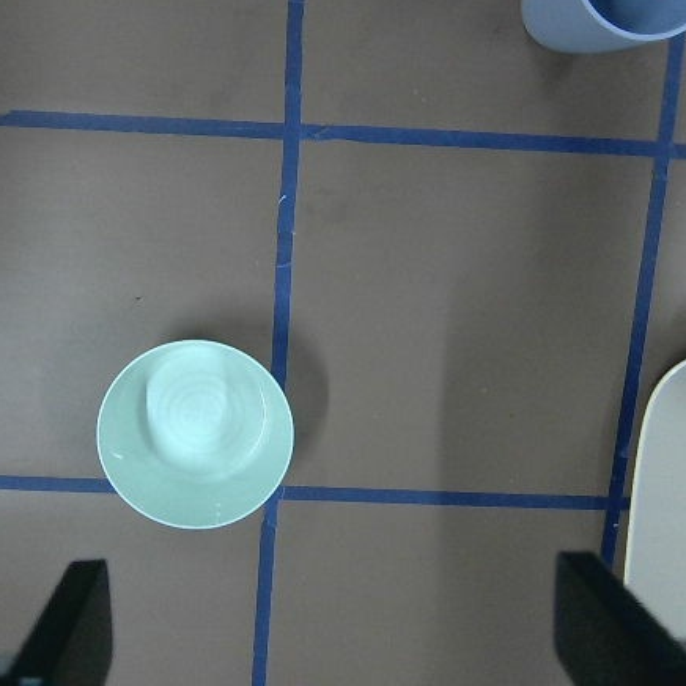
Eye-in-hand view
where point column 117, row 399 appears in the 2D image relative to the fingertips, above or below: above
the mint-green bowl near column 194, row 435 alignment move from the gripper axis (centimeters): 6.6 left, 6.3 down
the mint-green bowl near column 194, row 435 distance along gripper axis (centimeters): 32.4
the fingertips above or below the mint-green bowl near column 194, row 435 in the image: below
